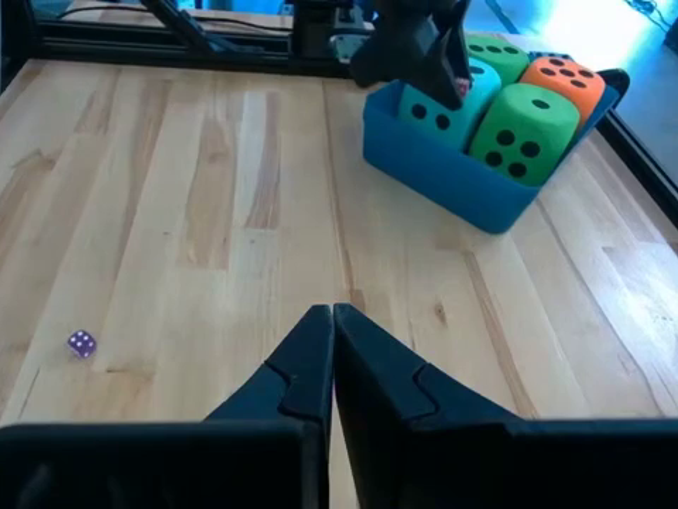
Input: Measure pixel <284, 89> to pixel <520, 151>, straight line. I need it in inches. Roughly is fine. Spell it out.
Output: Eleven inches.
Input: Find the distance between pixel <284, 89> and the camera. I need it in inches. Roughly is fine. Spell it out.
Output: Twenty-three inches.
Input: From the camera's point of view, which is nearer: pixel <67, 260> or pixel <520, 151>?
Output: Pixel <67, 260>.
Input: Which object lies further away from the lens, pixel <38, 219> or pixel <122, 168>?
Output: Pixel <122, 168>.
Input: Of pixel <414, 277> and pixel <610, 233>, which lies nearer to the camera?
Output: Pixel <414, 277>.
Input: Pixel <38, 219> to pixel <610, 233>, how far, in inches? Roughly is fine. Spell it out.
Output: Twenty-one inches.
